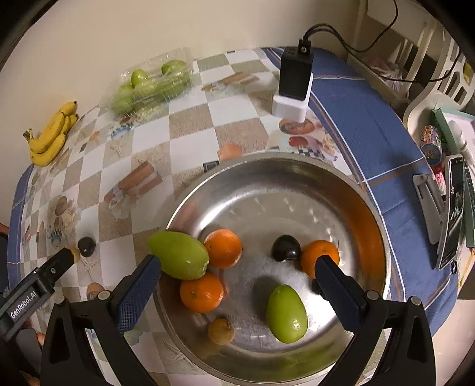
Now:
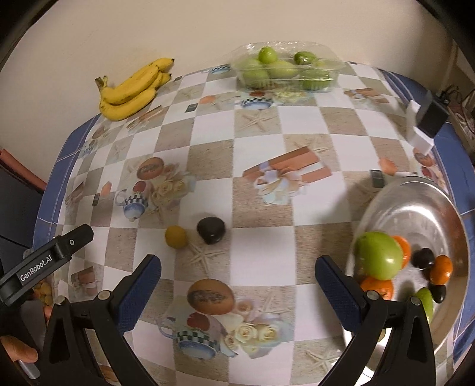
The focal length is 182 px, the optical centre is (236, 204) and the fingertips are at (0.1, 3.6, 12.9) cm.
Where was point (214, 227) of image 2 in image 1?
[86, 243]
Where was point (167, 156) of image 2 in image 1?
[68, 194]
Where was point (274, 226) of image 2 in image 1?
[121, 237]
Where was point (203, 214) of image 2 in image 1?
[85, 235]
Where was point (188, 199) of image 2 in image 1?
[78, 225]
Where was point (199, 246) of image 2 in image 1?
[86, 259]
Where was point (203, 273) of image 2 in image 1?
[90, 279]
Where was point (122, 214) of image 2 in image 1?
[51, 245]
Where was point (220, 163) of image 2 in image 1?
[93, 193]
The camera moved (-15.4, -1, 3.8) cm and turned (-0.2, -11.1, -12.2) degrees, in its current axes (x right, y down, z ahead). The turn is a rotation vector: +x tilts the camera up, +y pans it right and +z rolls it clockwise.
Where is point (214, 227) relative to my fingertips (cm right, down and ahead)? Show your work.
Same point in image 1: (86, 243)
Lens distortion: too large to triangulate
Estimated depth ≈ 17.9 cm
Right of the camera = (x − centre x) × depth ÷ focal length = (214 − 236) × 17.9 ÷ 182 = -2.2 cm
Down from the camera = (y − centre y) × depth ÷ focal length = (227 − 204) × 17.9 ÷ 182 = 2.3 cm
Offset = (right, down, depth) − fingertips = (-2.2, 2.3, 17.9) − (0.1, 3.6, 12.9) = (-2.3, -1.3, 5.0) cm
Would the fingertips close on that exact spot? no
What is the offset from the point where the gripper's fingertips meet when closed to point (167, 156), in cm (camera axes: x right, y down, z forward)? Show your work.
Same point in image 1: (68, 194)
Lens distortion: too large to triangulate
Estimated depth ≈ 25.4 cm
Right of the camera ≈ -10.4 cm
Down from the camera ≈ -7.1 cm
Offset = (right, down, depth) − fingertips = (-10.4, -7.1, 25.4) − (0.1, 3.6, 12.9) = (-10.5, -10.7, 12.5) cm
Would the fingertips close on that exact spot? no
